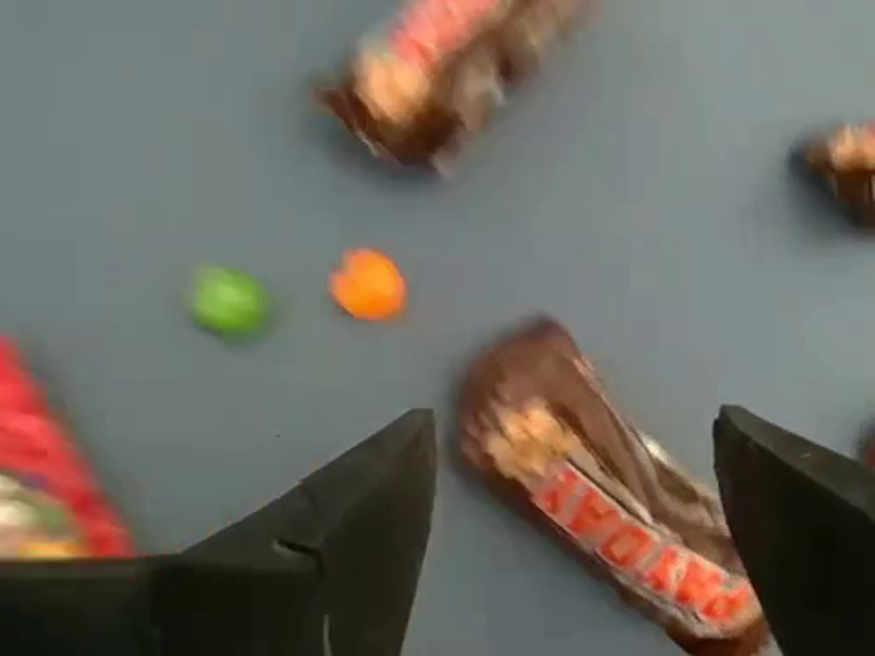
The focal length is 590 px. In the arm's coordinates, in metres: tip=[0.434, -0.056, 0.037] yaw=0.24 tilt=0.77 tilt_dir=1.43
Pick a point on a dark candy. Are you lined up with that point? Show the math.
Dark candy: at (597, 478)
Going straight down, the gripper lands at: (536, 447)
Offset right in the picture ≈ 0.015 m
Offset up in the picture ≈ -0.006 m
Picture right, in the arm's axes = (cos(yaw), sin(yaw)) = (cos(0.24), sin(0.24)) = (0.971, 0.238)
Picture up, in the arm's axes = (-sin(yaw), cos(yaw)) = (-0.238, 0.971)
Move = offset right · picture right + offset up · picture up = 0.015 · (0.971, 0.238) + (-0.006) · (-0.238, 0.971) = (0.016, -0.002) m
New position = tip + move = (0.434, -0.056) + (0.016, -0.002) = (0.450, -0.058) m
Distance to move = √(0.016² + (-0.002)²) = 0.016 m
Lined up (within 0.02 m)? 0.016 < 0.02, so yes
